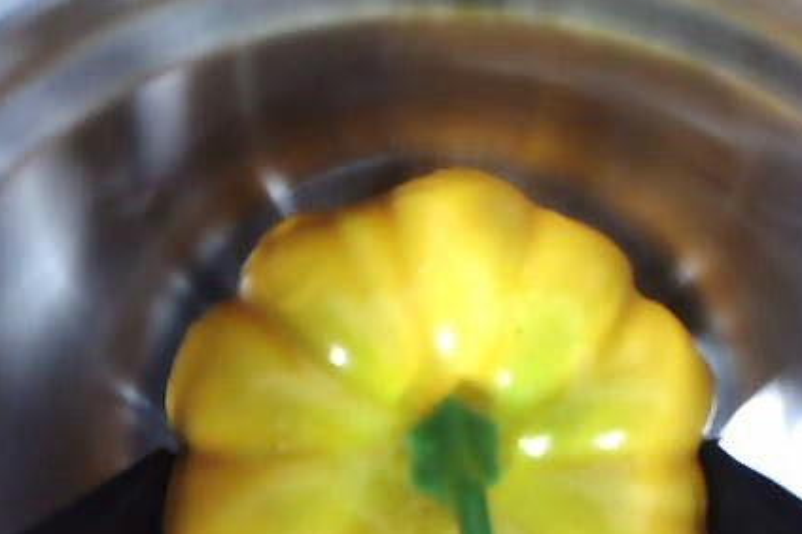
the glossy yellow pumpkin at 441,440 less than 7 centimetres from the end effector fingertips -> Yes.
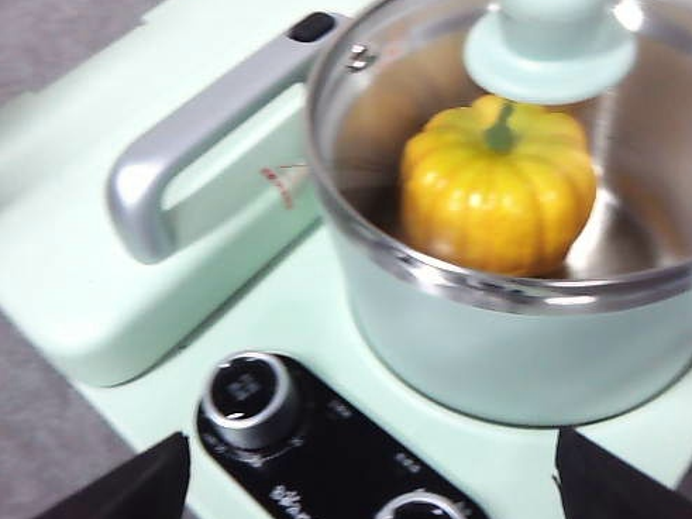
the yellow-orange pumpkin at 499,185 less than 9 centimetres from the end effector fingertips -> No.
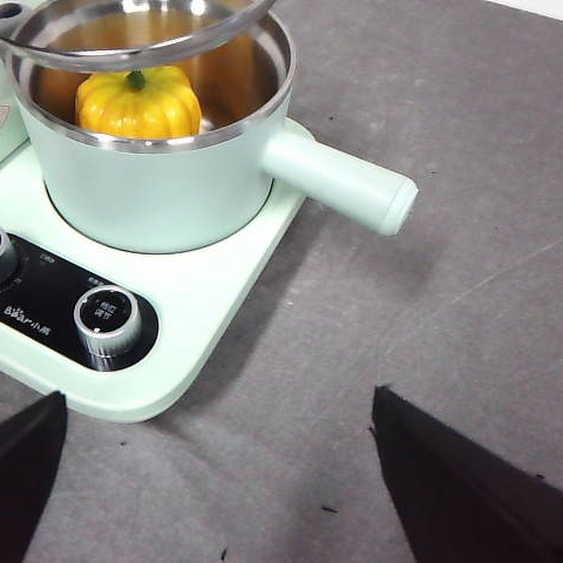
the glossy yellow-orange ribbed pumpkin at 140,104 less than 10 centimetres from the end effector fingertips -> No.
